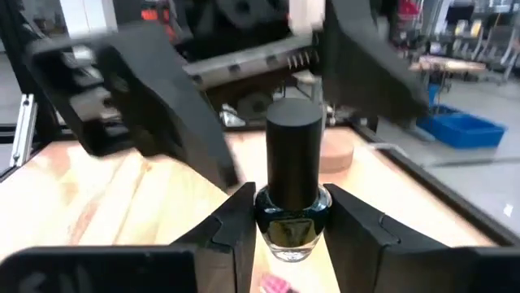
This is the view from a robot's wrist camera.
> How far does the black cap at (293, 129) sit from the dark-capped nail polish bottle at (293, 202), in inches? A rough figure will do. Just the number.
1
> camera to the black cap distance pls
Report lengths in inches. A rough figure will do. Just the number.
3
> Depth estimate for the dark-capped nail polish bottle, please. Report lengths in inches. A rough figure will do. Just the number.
3
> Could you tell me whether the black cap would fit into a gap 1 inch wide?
Yes
